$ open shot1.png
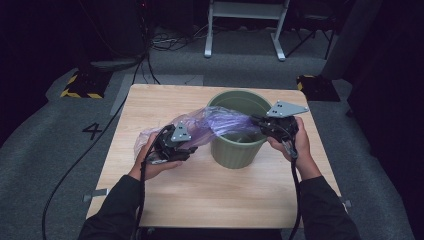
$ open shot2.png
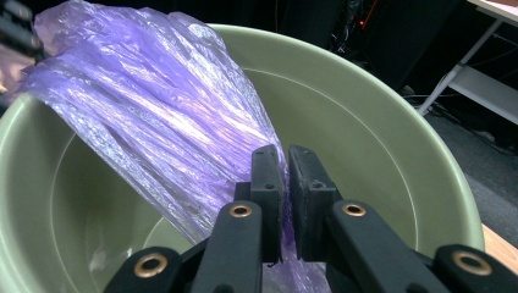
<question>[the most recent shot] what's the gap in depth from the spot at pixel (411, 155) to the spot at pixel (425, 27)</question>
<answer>123.8 centimetres</answer>
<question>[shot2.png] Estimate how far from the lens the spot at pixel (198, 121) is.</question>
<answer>13.2 centimetres</answer>
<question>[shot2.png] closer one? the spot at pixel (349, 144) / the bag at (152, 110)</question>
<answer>the bag at (152, 110)</answer>
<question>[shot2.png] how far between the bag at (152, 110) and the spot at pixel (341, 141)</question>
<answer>14.9 centimetres</answer>
